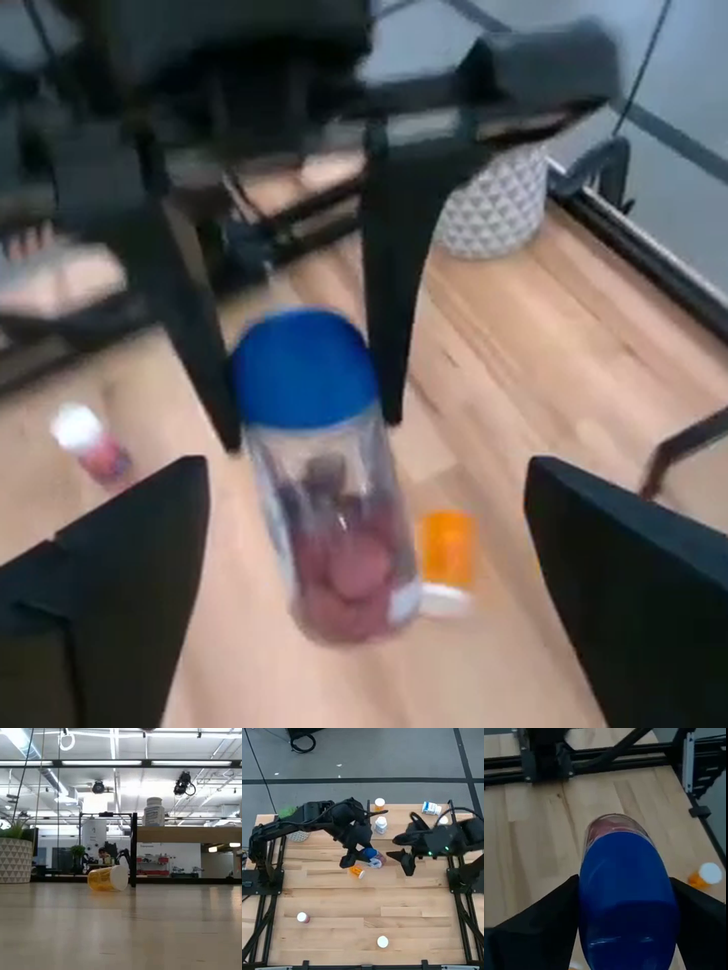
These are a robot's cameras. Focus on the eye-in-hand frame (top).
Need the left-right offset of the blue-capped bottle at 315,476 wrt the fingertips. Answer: 1.0 cm to the left
